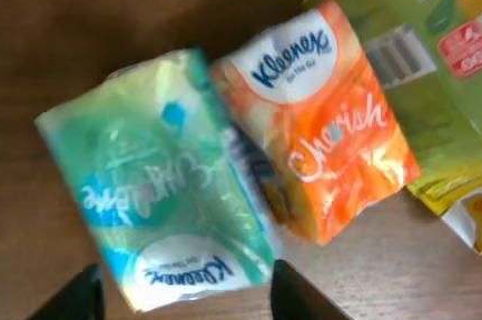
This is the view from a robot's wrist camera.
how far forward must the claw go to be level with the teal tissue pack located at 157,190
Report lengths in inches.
1.1 inches.
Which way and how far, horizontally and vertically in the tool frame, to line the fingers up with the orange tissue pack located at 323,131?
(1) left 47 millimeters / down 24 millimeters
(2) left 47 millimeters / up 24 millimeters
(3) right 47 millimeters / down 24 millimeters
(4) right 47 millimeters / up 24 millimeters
(4) right 47 millimeters / up 24 millimeters
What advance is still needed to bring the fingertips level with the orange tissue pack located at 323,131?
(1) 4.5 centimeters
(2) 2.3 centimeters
(1) 4.5 centimeters
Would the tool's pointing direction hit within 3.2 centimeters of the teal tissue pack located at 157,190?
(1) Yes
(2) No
(1) Yes
